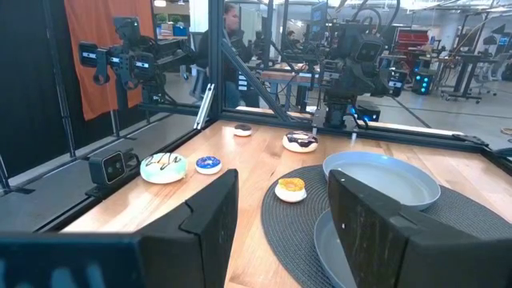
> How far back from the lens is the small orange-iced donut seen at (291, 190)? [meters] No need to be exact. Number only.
0.41
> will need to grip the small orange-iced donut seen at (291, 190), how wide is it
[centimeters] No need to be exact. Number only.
5
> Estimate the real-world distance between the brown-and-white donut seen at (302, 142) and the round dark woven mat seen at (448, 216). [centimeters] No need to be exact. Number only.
31
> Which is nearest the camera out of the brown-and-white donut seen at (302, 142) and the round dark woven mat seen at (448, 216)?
round dark woven mat
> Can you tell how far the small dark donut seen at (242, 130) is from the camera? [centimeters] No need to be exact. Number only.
69
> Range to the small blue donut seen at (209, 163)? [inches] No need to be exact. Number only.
20
